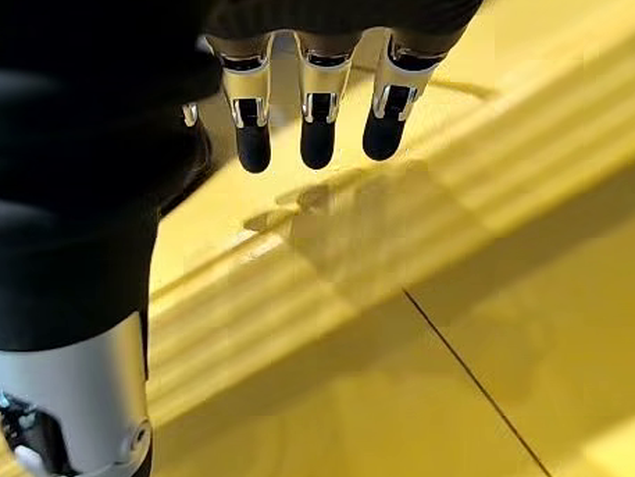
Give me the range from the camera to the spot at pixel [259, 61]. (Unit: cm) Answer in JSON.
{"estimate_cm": 13.7}
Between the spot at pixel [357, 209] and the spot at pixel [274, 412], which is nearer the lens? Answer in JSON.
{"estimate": "spot at pixel [357, 209]"}
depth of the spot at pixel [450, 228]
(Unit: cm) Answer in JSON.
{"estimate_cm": 16.4}
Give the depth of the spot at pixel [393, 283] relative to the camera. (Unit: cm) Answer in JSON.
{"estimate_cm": 16.9}
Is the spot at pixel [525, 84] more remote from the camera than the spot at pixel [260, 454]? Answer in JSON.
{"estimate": false}
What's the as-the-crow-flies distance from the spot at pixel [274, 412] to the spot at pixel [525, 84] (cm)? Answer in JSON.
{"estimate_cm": 38.5}
